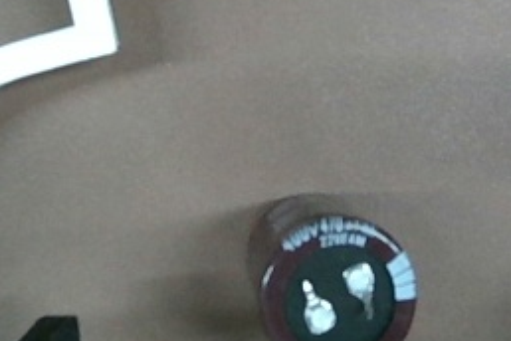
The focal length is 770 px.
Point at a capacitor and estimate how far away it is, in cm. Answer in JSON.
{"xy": [333, 278], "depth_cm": 14.2}
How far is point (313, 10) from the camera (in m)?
0.188
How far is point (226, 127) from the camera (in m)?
0.183
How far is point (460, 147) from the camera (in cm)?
19.4
